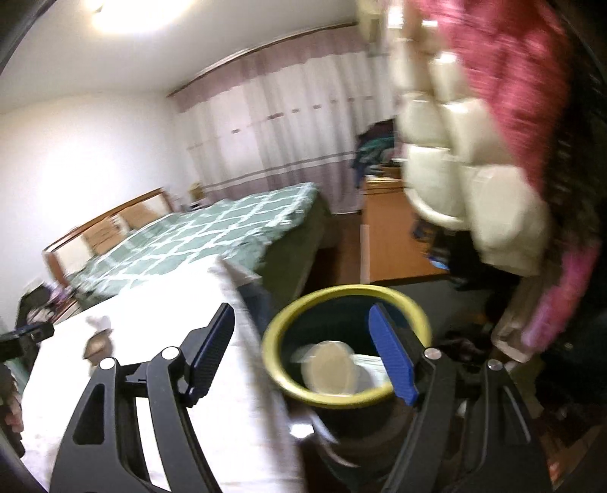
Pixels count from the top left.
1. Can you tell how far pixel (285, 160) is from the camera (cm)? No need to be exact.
288
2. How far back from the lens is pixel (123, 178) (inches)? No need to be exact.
85
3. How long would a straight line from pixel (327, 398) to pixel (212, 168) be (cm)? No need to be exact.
348
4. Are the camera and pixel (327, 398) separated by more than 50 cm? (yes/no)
No
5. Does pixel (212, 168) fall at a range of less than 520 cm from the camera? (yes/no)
Yes
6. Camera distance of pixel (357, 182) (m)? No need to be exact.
2.16
